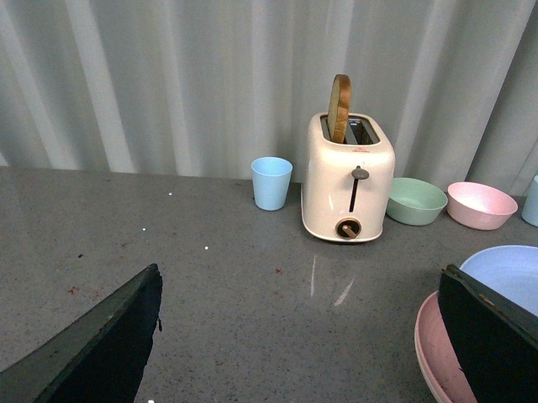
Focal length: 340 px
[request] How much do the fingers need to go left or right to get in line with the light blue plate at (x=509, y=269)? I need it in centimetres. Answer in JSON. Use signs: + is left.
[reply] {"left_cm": -29.8}
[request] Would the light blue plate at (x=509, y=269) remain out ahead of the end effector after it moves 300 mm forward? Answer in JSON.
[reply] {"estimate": false}
